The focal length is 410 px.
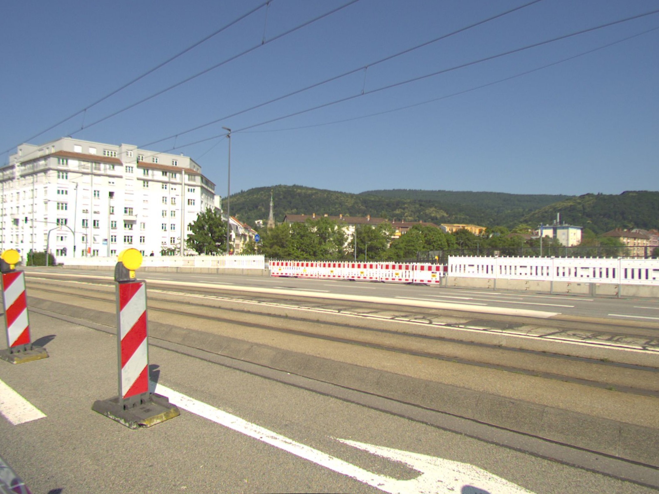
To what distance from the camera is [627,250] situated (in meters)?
22.4

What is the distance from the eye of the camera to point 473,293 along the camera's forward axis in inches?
649

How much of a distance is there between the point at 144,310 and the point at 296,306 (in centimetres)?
340

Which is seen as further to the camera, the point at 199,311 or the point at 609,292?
the point at 609,292

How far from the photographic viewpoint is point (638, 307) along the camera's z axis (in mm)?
12303

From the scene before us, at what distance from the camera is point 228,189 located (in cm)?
3565

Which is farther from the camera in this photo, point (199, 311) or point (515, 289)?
point (515, 289)

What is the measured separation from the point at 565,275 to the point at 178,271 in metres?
28.7

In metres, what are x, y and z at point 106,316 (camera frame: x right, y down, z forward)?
(-4.53, 1.37, 8.13)

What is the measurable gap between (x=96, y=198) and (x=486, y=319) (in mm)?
85444

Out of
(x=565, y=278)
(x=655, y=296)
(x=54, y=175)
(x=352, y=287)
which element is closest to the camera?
(x=655, y=296)

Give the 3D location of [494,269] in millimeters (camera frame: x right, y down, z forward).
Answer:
(7157, 931, 18362)

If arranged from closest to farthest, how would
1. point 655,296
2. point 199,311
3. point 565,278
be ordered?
point 199,311 < point 655,296 < point 565,278

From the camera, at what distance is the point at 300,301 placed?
10831 mm

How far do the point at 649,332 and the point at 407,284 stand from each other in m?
15.9

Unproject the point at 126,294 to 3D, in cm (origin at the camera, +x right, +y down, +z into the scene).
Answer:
(-630, 144, 1241)

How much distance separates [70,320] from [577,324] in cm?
990

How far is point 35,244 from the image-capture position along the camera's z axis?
7568cm

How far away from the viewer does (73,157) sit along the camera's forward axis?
249ft

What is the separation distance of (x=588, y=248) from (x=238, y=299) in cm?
2115

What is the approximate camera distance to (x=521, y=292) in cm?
1754

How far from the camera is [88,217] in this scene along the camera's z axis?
76.6 meters

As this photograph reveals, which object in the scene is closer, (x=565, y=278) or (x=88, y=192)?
(x=565, y=278)
